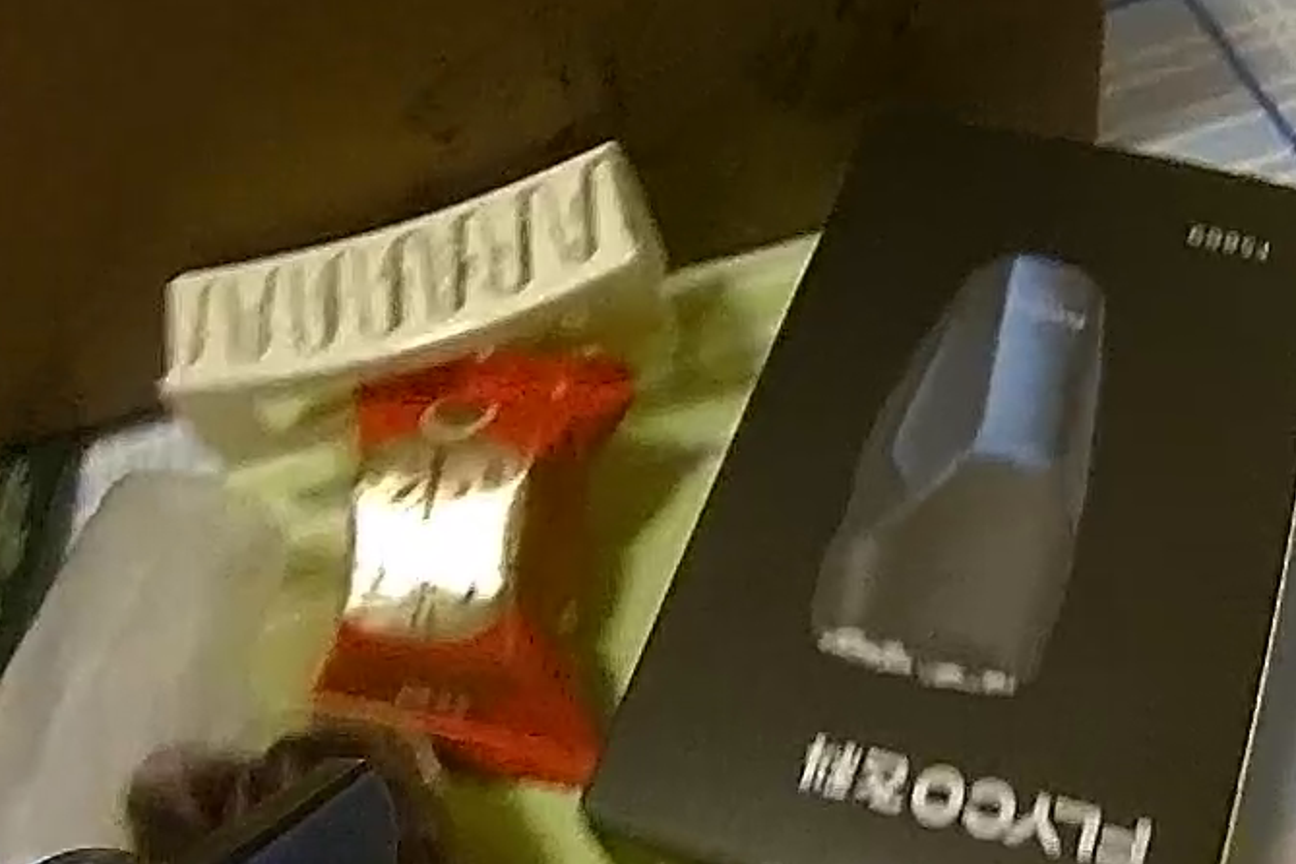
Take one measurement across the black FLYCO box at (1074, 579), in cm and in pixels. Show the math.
Physical size ≈ 7.8 cm
Opposite edges: (719, 475), (1271, 638)
Size in pixels = √((1271 - 719)² + (638 - 475)²) = 576 px
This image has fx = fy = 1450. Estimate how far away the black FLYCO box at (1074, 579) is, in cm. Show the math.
Distance from the camera = focal length × physical size / size in pixels = 1450 × 7.8 / 576 = 19.6 cm
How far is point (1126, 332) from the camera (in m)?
0.207
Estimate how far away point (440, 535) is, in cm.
21.7
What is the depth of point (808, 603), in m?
0.189
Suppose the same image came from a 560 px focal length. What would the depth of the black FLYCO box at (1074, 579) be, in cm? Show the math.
Distance from the camera = focal length × physical size / size in pixels = 560 × 7.8 / 576 = 7.6 cm
